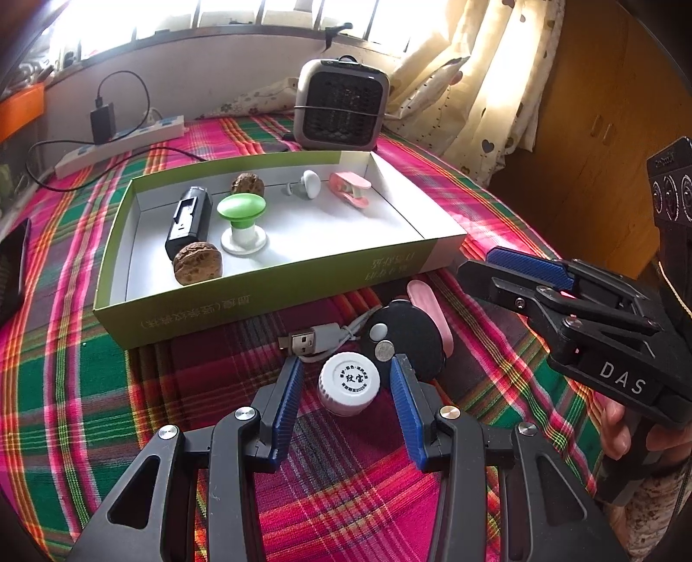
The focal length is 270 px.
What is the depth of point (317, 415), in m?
0.115
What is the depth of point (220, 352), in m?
0.124
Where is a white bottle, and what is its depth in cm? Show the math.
Location: (349, 382)
Edge pixels: (321, 371), (374, 397)
Span in the image = sqrt((374 - 321)^2 + (397 - 371)^2) = 59 px
True span ≈ 2.6 cm
Depth = focal length * true span / span in the image = 270 * 2.6 / 59 = 11.9 cm
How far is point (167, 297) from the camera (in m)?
0.099
